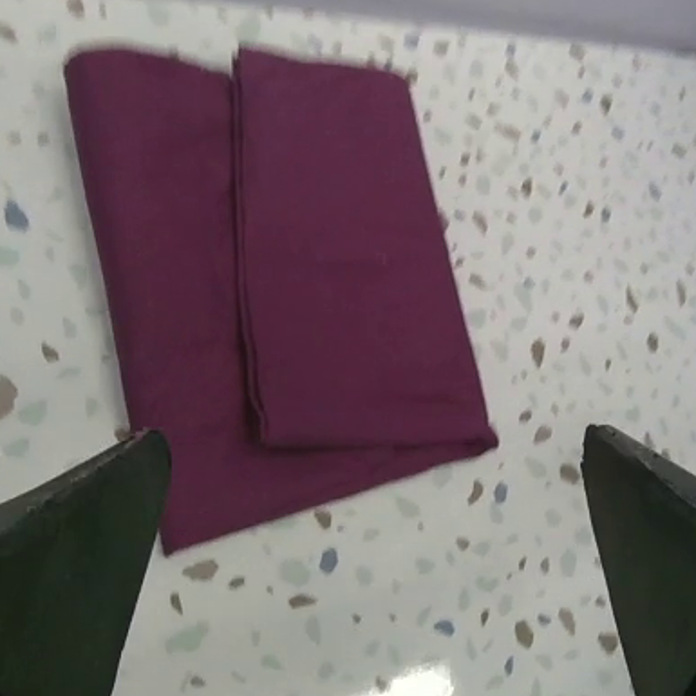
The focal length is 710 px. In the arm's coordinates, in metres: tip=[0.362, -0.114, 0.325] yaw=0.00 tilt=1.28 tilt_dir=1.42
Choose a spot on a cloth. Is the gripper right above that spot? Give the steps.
Cloth: at (291, 342)
Spot straight below the gripper: (152, 550)
Error right in the picture ~ 0.069 m
Error up in the picture ~ 0.135 m
Picture right, in the arm's axes = (cos(yaw), sin(yaw)) = (cos(0.00), sin(0.00)) = (1.000, 0.000)
Picture up, in the arm's axes = (-sin(yaw), cos(yaw)) = (0.000, 1.000)
Move = error right * picture right + error up * picture up = 0.069 * (1.000, 0.000) + 0.135 * (0.000, 1.000) = (0.069, 0.135) m
New position = tip + move = (0.362, -0.114) + (0.069, 0.135) = (0.431, 0.021) m
Length of the move = sqrt(0.069**2 + 0.135**2) = 0.152 m
Lined up (within 0.02 m)? 0.152 >= 0.02, so no
